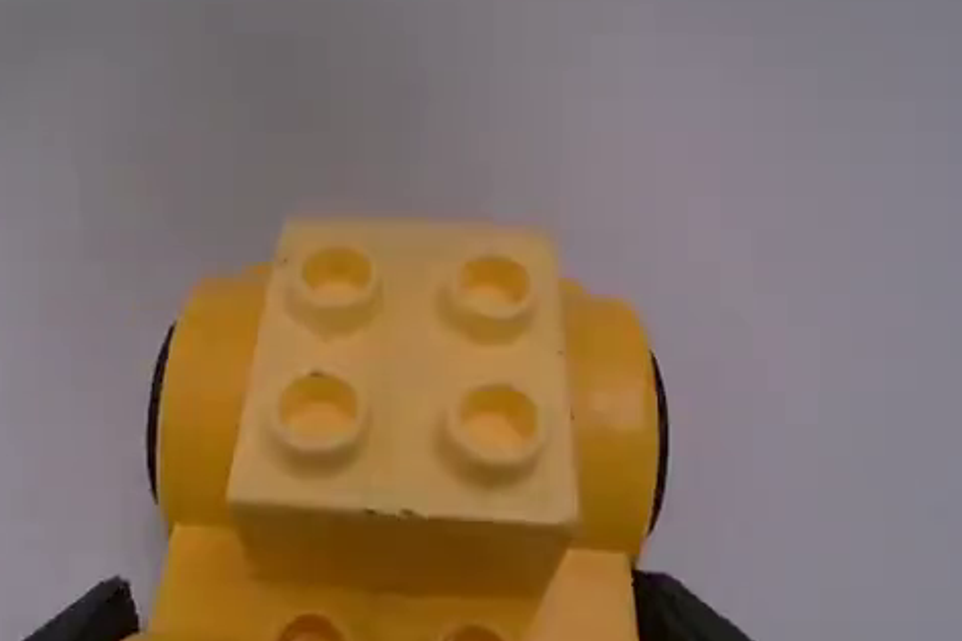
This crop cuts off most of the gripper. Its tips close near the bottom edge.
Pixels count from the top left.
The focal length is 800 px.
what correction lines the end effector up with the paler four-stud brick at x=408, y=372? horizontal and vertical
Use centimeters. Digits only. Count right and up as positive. [0.2, 3.5]
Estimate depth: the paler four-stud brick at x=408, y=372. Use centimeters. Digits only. 7.8
